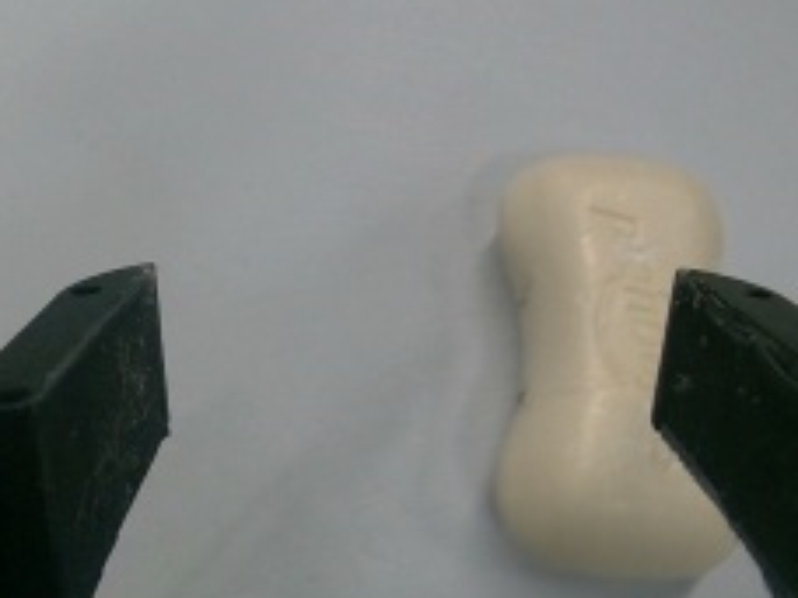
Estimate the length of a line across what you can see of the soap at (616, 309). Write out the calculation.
Physical span ≈ 9.1 cm
Opposite edges: (616, 159), (616, 578)
Span in the image = 578 − 159 = 419 px
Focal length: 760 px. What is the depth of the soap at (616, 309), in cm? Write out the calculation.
Distance = focal length × physical span / span in the image = 760 × 9.1 / 419 = 16.5 cm
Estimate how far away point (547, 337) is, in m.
0.163
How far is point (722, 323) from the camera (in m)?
0.091
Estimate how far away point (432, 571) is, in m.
0.168
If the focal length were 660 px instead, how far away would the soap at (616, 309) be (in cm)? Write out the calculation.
Distance = focal length × physical span / span in the image = 660 × 9.1 / 419 = 14.3 cm
